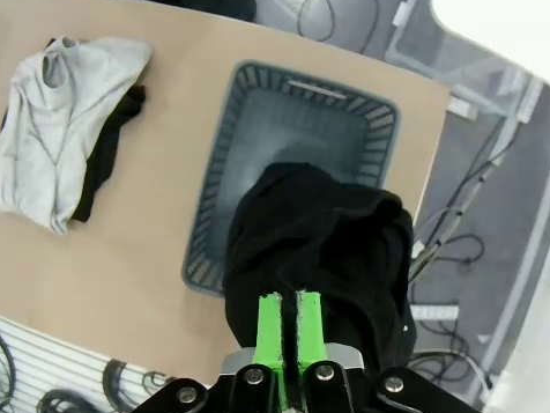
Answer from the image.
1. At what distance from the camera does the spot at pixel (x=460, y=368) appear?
64.5 in
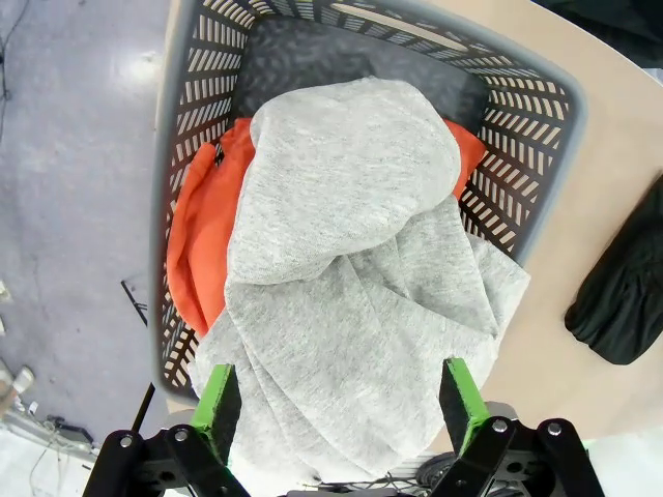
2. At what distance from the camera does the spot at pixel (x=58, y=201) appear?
48.3 in
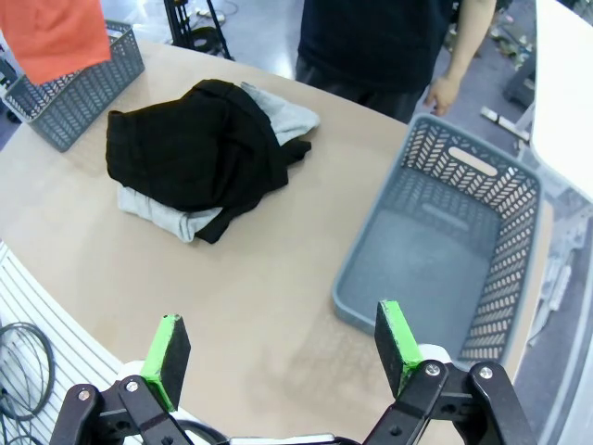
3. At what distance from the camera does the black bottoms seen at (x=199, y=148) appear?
16.4 in
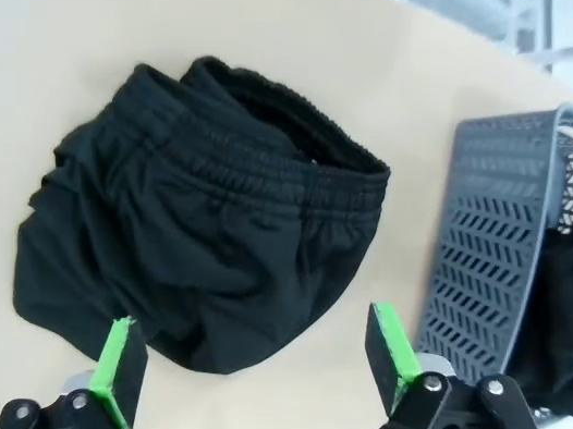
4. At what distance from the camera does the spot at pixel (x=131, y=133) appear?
8.4 in
